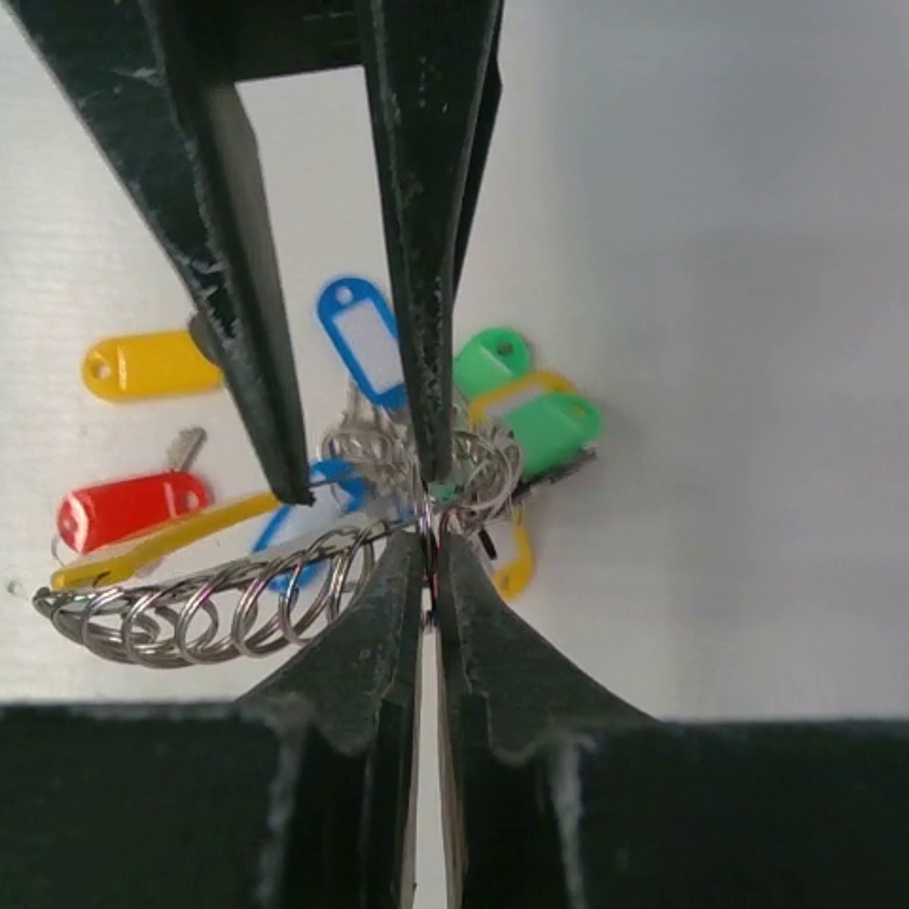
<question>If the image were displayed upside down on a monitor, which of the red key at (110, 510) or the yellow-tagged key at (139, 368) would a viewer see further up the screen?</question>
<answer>the red key</answer>
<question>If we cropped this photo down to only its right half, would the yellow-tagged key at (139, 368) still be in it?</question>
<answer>no</answer>
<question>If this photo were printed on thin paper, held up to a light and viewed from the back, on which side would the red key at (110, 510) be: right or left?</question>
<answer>right</answer>
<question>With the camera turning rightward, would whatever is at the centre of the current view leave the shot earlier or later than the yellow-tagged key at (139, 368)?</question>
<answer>later</answer>
